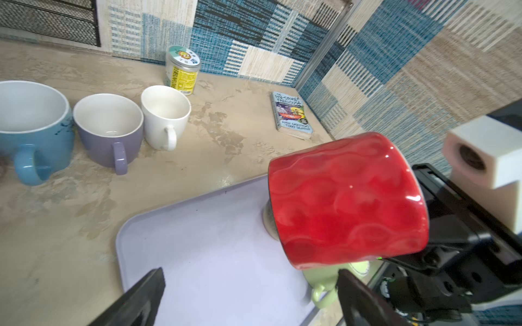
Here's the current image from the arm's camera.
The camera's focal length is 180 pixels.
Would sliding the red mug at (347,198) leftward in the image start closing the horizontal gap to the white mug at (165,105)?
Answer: Yes.
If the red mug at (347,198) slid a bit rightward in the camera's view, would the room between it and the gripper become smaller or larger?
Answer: Larger.
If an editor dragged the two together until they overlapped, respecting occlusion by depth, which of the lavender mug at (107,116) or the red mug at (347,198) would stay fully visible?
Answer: The red mug.
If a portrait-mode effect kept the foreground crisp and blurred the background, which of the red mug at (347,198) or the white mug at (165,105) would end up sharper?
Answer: The red mug.
